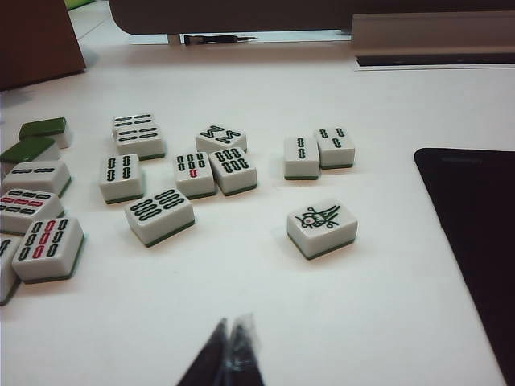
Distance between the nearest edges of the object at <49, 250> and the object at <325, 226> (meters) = 0.154m
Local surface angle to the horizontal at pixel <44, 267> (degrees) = 85 degrees
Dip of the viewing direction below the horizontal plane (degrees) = 38 degrees
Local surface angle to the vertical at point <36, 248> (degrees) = 89 degrees
